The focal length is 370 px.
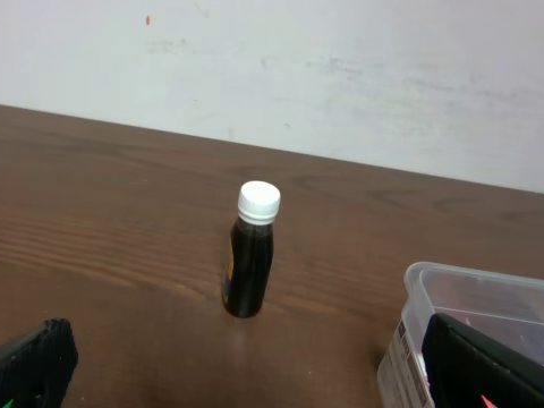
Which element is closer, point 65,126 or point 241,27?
point 241,27

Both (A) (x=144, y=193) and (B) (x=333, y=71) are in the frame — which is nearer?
(A) (x=144, y=193)

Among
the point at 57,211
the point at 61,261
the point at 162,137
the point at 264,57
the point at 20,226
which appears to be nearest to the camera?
the point at 61,261

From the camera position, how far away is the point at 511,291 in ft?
0.83

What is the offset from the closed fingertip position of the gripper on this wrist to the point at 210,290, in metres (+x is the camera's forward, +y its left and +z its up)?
(0.233, 0.047, -0.044)

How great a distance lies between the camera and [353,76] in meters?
0.56

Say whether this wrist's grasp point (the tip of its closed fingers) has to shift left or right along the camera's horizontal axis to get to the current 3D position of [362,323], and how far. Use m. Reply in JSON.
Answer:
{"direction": "right", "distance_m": 0.087}

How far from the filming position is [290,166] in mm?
578

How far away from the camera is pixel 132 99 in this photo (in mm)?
586

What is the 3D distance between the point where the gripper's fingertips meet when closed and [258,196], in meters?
0.17

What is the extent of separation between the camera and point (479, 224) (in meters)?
0.52

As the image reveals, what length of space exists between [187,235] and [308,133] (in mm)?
302

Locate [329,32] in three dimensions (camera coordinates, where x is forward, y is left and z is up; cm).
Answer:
(52.8, -8.0, 24.3)

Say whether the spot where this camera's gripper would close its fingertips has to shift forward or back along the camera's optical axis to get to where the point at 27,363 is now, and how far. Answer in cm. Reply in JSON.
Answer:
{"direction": "back", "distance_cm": 2.3}

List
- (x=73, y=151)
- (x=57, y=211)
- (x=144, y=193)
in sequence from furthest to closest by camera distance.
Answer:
(x=73, y=151), (x=144, y=193), (x=57, y=211)

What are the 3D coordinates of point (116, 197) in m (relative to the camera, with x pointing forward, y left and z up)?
(0.424, 0.186, 0.007)

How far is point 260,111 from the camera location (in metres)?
0.59

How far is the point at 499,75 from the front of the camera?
55.4cm

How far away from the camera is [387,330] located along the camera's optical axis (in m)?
0.33

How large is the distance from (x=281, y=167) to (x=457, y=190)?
28.1cm

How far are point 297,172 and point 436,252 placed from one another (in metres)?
0.22

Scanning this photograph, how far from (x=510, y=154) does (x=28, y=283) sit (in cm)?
68.4

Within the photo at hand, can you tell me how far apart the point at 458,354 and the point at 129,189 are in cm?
42.4

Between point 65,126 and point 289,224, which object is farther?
point 65,126

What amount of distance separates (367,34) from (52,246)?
0.48 metres

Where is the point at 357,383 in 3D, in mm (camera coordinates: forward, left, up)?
(278, -63, -133)

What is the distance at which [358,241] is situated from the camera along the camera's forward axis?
0.43 meters
